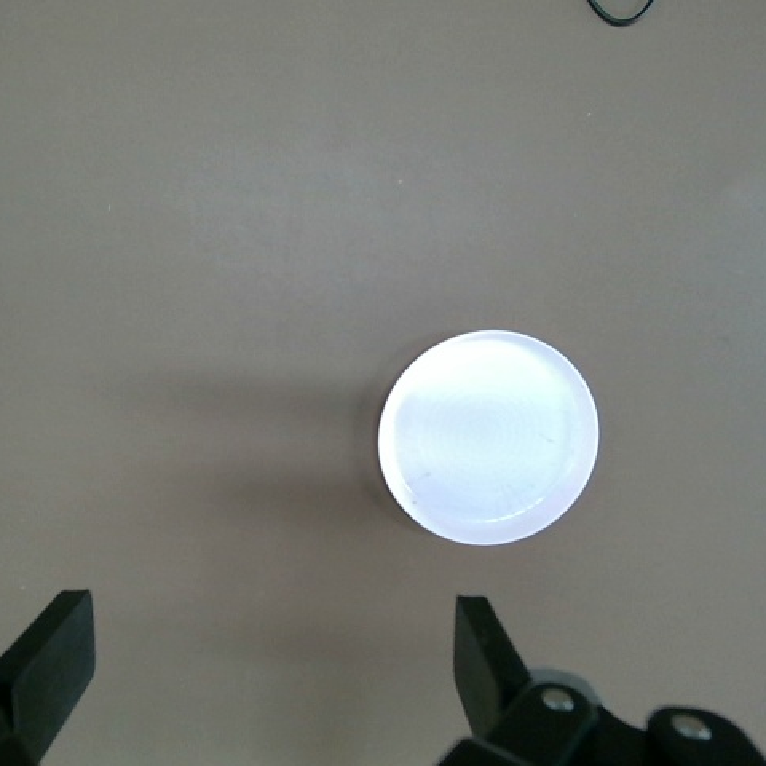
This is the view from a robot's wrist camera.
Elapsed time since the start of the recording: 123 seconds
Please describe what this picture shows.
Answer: The picture shows a white round plate on a plain greyish-brown surface, with two dark gripper fingers at the bottom and part of a thin dark loop at the top edge.
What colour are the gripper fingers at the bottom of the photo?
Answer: The gripper fingers are black.
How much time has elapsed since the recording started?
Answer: The elapsed time is 123 seconds.
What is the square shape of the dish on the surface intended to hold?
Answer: The dish is round rather than square, and it does not appear to hold anything.
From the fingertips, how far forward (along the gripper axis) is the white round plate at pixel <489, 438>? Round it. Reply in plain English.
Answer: Still 36 centimetres.
